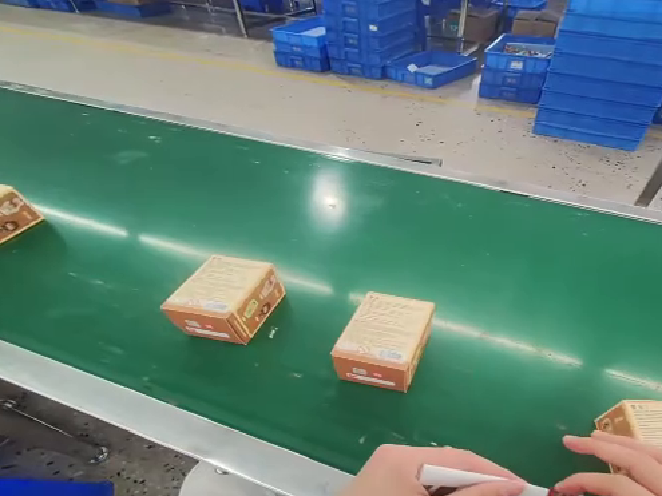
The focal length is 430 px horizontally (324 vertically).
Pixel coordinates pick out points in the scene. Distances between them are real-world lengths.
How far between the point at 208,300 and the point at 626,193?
1.975 m

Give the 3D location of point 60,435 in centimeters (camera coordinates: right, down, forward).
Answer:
(-71.1, 67.7, 124.1)

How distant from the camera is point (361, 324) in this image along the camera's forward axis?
40.4 cm

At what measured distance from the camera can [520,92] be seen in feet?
9.110

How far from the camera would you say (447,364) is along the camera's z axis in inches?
17.02

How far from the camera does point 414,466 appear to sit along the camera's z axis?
0.751 feet

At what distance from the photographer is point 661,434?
27.2 cm

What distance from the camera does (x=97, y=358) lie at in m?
0.511

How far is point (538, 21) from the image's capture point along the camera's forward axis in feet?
9.899

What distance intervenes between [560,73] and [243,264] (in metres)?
2.228

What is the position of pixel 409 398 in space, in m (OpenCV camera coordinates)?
(0.078, 0.200, 0.401)

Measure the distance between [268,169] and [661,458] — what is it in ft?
2.546

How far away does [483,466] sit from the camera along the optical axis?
0.748ft

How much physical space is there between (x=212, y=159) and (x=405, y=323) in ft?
2.024

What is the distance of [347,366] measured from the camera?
1.307 ft

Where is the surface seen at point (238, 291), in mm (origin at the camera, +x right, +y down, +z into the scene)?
(-91, 63, 468)
